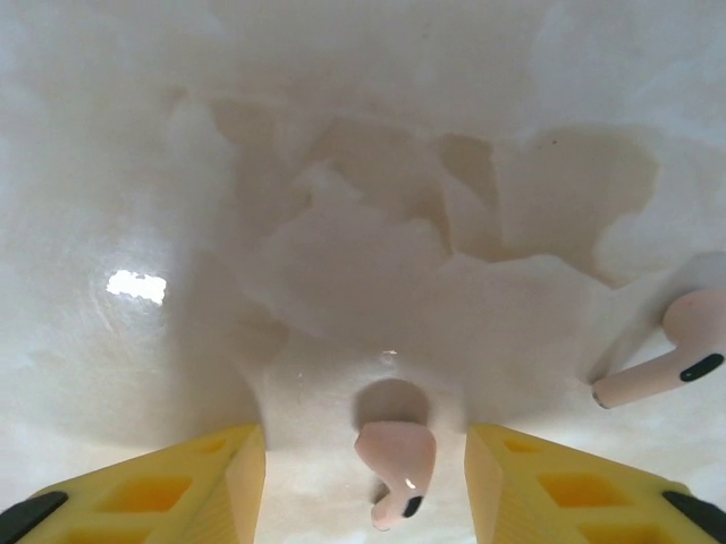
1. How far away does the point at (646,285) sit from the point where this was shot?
0.087 metres.
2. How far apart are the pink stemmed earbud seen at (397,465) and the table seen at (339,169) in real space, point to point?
0.060 metres.
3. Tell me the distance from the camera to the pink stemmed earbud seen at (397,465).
0.091 metres.
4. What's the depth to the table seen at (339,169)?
0.073 metres.
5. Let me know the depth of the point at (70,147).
0.069 metres.
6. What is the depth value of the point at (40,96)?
0.066 metres.
